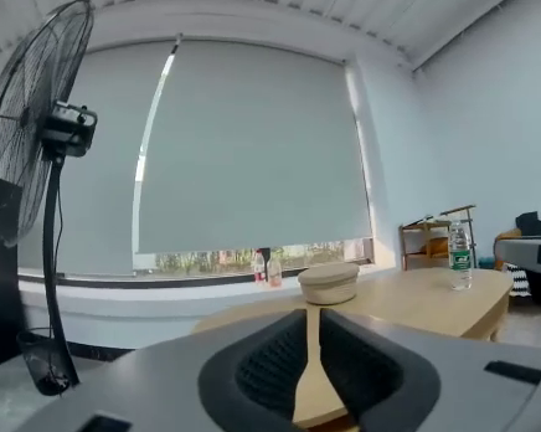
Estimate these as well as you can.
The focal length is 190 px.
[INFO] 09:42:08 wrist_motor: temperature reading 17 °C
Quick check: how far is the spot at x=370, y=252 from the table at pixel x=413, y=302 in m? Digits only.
1.29

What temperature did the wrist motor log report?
The log reported a wrist motor temperature of 17 °C.

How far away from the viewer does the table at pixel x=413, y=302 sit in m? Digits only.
0.40

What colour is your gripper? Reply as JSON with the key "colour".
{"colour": "black"}

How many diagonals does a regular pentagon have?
A regular pentagon has five diagonals.

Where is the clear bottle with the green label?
On the wooden table

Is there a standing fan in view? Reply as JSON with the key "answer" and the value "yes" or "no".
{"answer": "yes"}

